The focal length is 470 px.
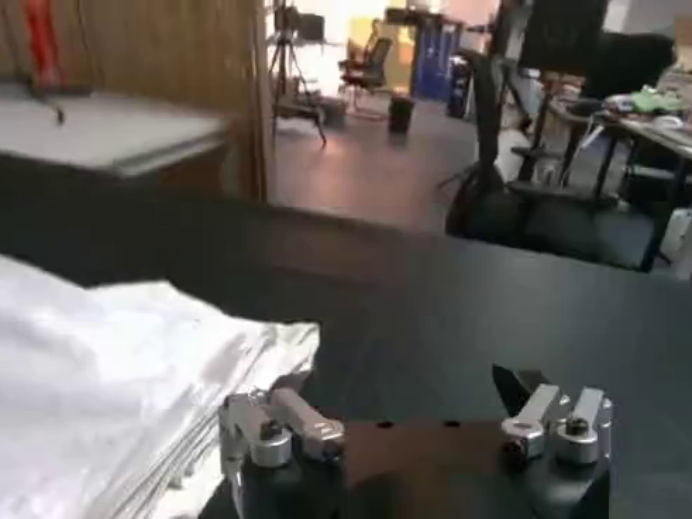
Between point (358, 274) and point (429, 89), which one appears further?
point (429, 89)

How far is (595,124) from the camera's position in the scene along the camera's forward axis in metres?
1.880

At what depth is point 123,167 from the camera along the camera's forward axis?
0.882 metres

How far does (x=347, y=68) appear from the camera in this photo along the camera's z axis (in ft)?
20.834

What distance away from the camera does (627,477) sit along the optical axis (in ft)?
0.901

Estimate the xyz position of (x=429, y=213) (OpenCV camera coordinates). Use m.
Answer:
(0.550, -0.299, 3.037)

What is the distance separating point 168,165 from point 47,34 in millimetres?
637

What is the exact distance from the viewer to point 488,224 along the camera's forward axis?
1.499 metres

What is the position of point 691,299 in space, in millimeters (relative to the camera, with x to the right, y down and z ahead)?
(384, 45, 482)

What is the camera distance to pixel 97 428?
0.266 meters

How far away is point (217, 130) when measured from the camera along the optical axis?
44.94 inches

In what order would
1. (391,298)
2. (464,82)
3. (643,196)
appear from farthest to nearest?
1. (464,82)
2. (643,196)
3. (391,298)

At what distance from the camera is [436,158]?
14.192ft

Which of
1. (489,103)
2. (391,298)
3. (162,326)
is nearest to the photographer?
(162,326)

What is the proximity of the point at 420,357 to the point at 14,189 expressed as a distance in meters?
0.576

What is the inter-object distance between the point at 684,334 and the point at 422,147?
4.451 metres

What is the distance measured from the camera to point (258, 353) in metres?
0.347

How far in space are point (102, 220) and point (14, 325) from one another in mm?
260

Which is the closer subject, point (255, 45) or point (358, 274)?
point (358, 274)

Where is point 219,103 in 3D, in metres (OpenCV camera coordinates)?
(-0.368, -0.455, 1.413)

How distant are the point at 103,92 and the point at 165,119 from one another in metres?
0.376

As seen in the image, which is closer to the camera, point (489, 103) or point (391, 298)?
point (391, 298)

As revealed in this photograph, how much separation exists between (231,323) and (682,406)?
1.178 feet
